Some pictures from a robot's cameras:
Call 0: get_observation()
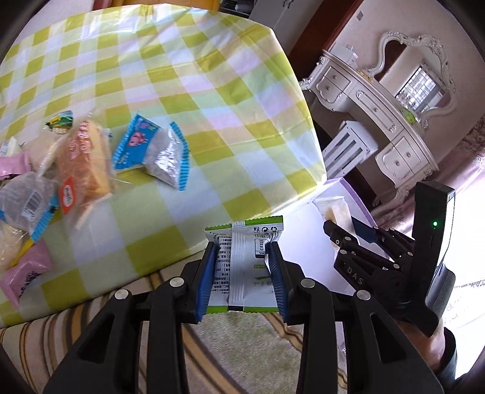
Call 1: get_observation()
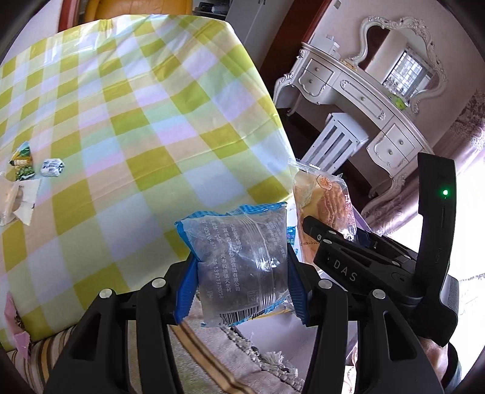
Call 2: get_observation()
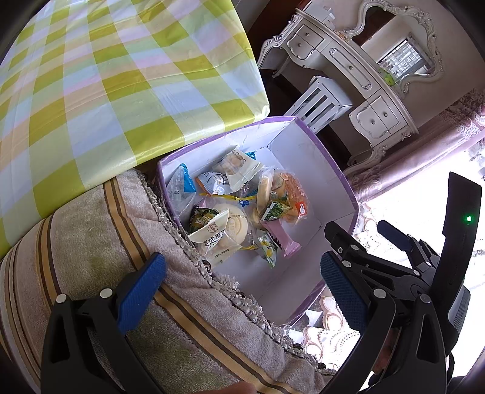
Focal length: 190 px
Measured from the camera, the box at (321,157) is 36 centimetres away.
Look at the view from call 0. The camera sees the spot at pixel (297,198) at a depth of 27 centimetres.
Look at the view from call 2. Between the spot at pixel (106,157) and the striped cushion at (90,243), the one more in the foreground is the striped cushion at (90,243).
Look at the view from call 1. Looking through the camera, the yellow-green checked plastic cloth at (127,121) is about 23 centimetres away.
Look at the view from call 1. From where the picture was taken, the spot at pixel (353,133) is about 89 centimetres away.
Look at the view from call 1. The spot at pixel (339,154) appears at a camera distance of 103 centimetres.
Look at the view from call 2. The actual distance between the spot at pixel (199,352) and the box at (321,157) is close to 39 centimetres.
